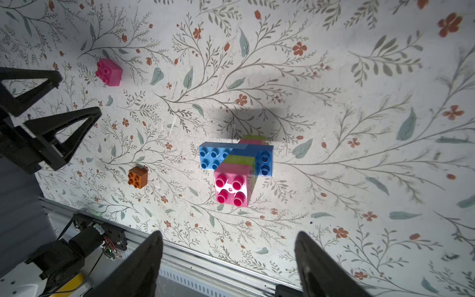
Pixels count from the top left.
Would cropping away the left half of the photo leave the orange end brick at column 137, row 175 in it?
no

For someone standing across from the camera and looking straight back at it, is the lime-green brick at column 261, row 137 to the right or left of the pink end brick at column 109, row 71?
left

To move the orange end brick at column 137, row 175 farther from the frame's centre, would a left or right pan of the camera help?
right

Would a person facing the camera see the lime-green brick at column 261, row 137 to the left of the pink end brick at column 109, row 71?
yes

